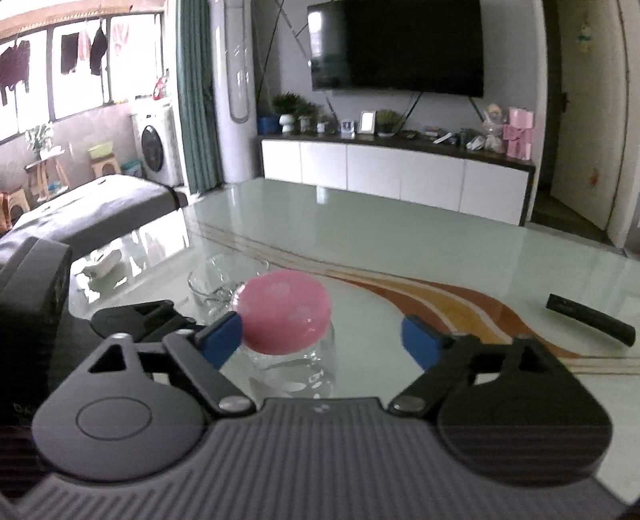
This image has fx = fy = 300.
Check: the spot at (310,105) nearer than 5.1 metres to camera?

yes

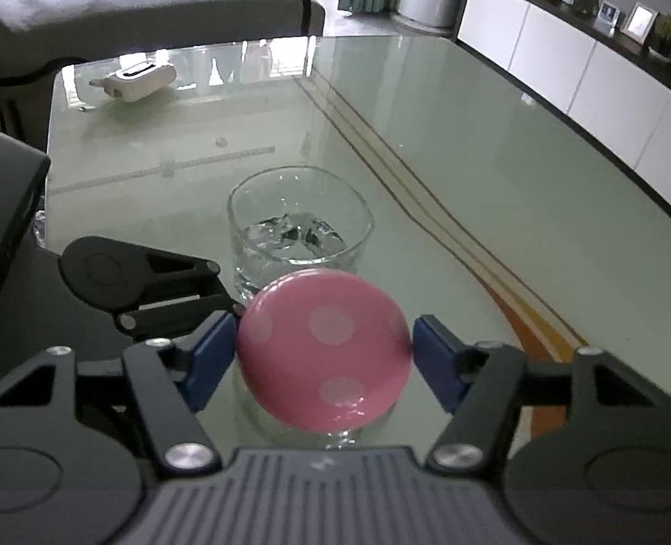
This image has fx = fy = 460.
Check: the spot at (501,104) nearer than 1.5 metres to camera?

yes

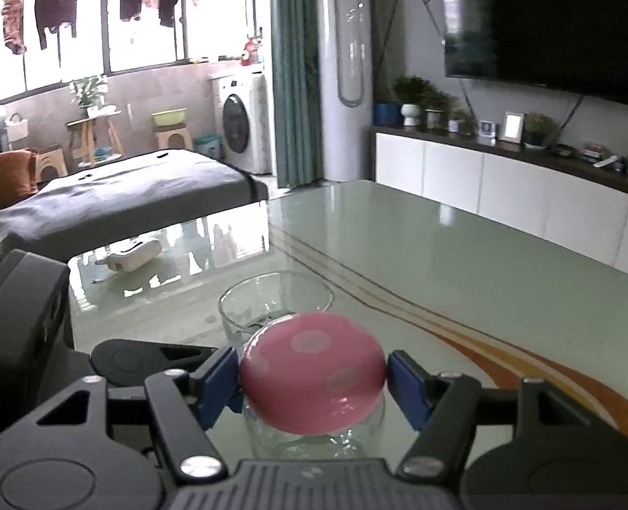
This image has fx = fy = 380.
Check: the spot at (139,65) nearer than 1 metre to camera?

no

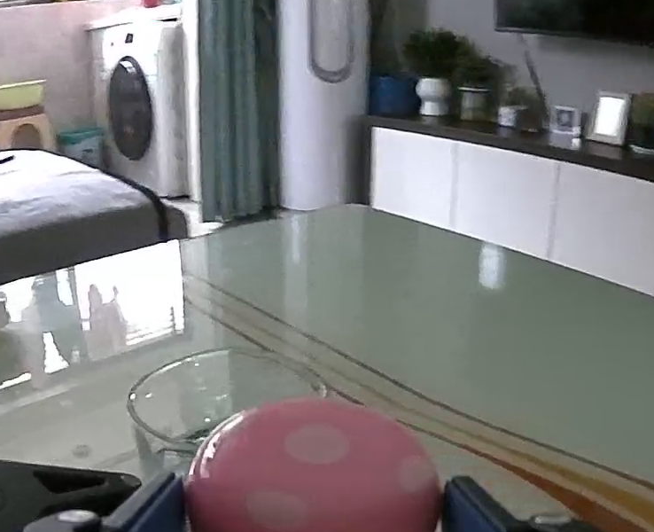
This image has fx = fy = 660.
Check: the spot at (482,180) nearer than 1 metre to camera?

no

